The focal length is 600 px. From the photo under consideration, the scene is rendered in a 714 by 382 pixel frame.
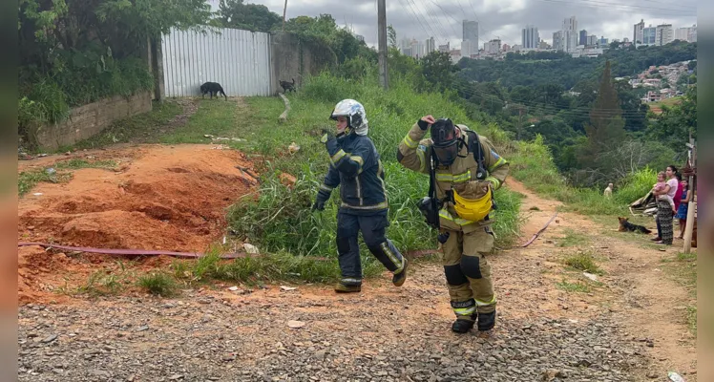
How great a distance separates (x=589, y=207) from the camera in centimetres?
1316

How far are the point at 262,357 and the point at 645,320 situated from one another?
131 inches

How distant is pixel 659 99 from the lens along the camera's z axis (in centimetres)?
3061

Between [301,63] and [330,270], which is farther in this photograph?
[301,63]

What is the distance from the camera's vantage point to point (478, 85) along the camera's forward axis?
39.7m

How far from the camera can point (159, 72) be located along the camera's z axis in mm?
14734

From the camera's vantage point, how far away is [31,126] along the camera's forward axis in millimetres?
8742

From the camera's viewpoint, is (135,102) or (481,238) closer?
(481,238)

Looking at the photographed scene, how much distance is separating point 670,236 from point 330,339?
7147mm

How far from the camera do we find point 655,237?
389 inches

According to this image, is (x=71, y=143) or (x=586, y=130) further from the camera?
(x=586, y=130)

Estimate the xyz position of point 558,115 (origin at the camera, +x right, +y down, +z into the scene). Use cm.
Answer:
(1452, -546, 4319)

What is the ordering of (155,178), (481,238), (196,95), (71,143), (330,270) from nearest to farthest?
(481,238) < (330,270) < (155,178) < (71,143) < (196,95)

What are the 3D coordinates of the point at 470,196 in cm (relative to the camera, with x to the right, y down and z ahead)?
(85, 4, 451)

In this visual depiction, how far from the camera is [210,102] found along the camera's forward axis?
16062mm

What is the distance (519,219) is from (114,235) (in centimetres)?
651

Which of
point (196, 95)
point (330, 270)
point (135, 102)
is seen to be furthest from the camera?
point (196, 95)

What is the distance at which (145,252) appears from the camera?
561cm

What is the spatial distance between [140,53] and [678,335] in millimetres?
12122

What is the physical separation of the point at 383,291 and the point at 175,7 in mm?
7769

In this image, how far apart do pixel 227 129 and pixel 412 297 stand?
744 cm

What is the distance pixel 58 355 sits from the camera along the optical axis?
3.62m

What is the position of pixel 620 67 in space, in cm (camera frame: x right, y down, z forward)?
(1966, -921, 4472)
